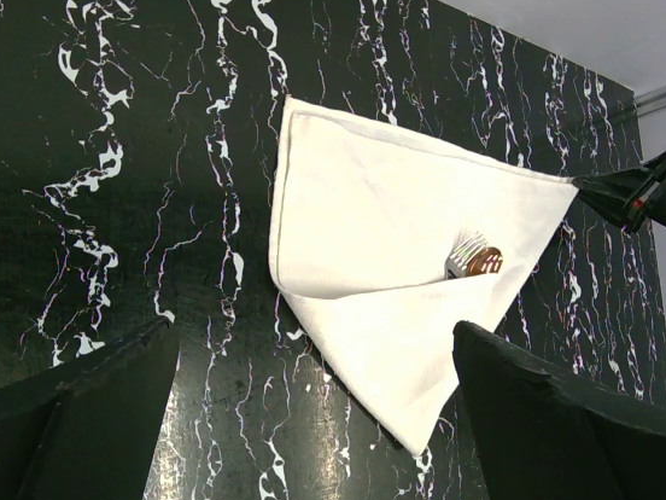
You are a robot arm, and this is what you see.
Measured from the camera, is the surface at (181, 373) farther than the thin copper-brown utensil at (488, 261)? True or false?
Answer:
false
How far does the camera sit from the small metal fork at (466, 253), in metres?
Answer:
The camera is 0.537 m from the small metal fork at (466, 253).
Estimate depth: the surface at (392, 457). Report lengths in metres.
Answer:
The surface at (392, 457) sits about 0.445 m away.
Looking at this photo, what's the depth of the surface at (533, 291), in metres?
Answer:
The camera is 0.604 m from the surface at (533, 291).
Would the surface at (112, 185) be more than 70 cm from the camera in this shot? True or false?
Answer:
false
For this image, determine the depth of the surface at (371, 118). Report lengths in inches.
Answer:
The depth is 19.6 in.
